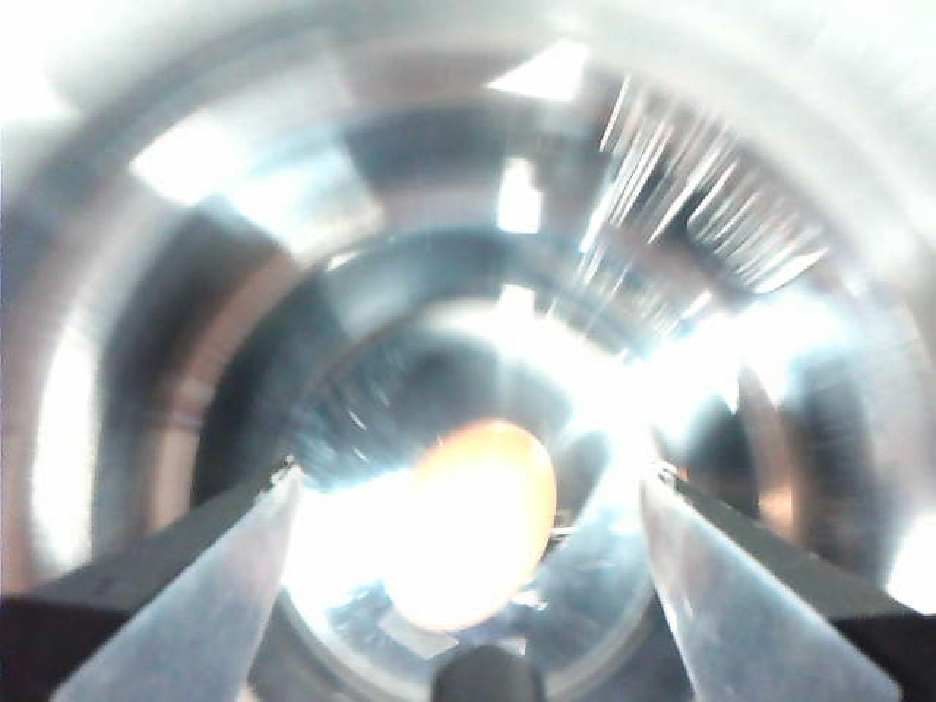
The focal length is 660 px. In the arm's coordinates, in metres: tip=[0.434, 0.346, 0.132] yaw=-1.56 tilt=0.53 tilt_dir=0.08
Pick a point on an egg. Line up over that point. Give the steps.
Egg: pixel (454, 581)
Going straight down, the gripper lands at: (488, 465)
Error right in the picture ≈ -0.011 m
Error up in the picture ≈ -0.039 m
Picture right, in the arm's axes = (cos(yaw), sin(yaw)) = (cos(-1.56), sin(-1.56)) = (0.011, -1.000)
Picture up, in the arm's axes = (-sin(yaw), cos(yaw)) = (1.000, 0.011)
Move = error right * picture right + error up * picture up = -0.011 * (0.011, -1.000) + (-0.039) * (1.000, 0.011) = (-0.039, 0.011) m
Goal = tip + move = (0.434, 0.346) + (-0.039, 0.011) = (0.395, 0.357) m
Length of the move = sqrt((-0.039)^2 + 0.011^2) = 0.041 m
Lined up before moving (within 0.02 m)? 0.041 >= 0.02, so no
